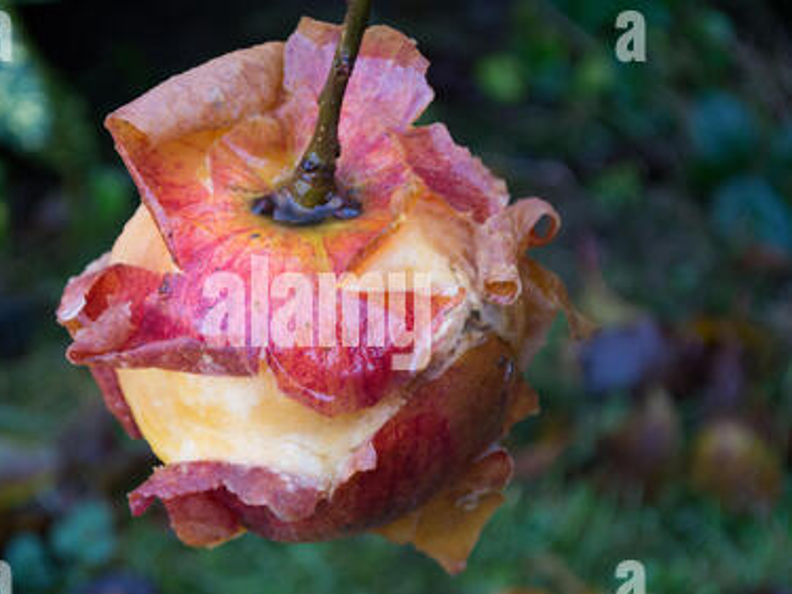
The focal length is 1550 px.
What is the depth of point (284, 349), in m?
0.215
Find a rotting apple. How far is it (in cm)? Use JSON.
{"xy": [315, 392], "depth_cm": 21.7}
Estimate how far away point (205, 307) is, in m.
0.219
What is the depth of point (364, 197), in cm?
23.4
